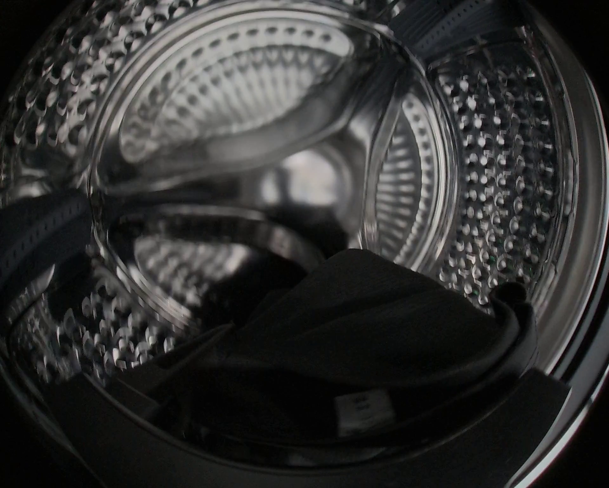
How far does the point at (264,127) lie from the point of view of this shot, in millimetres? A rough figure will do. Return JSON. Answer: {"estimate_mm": 116}
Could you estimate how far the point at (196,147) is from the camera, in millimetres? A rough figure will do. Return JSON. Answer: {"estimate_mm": 110}
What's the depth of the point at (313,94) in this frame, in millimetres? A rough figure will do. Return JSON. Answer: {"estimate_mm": 112}
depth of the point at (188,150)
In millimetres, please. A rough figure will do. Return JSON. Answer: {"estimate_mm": 109}
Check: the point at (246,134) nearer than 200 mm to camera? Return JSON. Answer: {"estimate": true}
